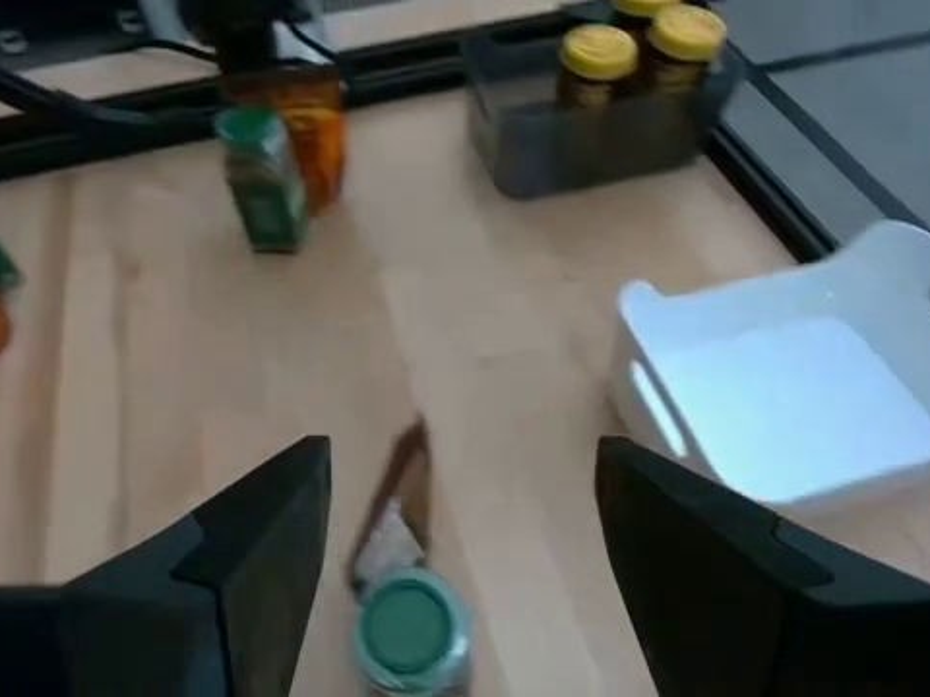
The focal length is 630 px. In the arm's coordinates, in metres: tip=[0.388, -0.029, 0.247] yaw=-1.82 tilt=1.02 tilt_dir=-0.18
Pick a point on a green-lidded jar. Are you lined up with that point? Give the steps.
Green-lidded jar: at (411, 632)
Going straight down, the gripper lands: below the image
Offset right in the image ≈ -0.025 m
Offset up in the image ≈ 0.007 m
Image right, in the arm's axes = (cos(yaw), sin(yaw)) = (cos(-1.82), sin(-1.82)) = (-0.247, -0.969)
Image up, in the arm's axes = (-sin(yaw), cos(yaw)) = (0.969, -0.247)
Move = offset right × image right + offset up × image up = -0.025 × (-0.247, -0.969) + 0.007 × (0.969, -0.247) = (0.013, 0.022) m
Goal = tip + move = (0.388, -0.029) + (0.013, 0.022) = (0.401, -0.007) m
Length of the move = √(0.013² + 0.022²) = 0.026 m
Lined up (within 0.02 m)? 0.026 ≥ 0.02, so no
